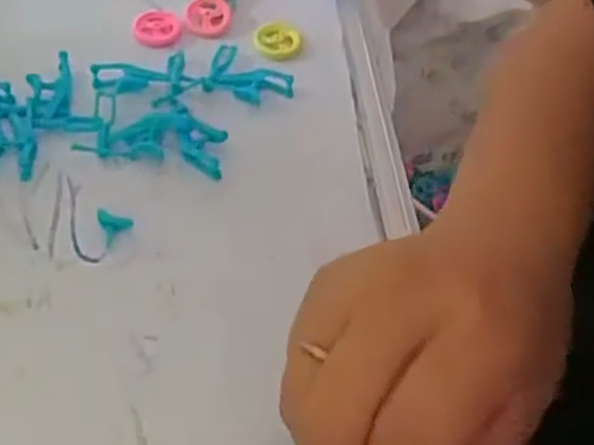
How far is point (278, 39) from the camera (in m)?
0.479
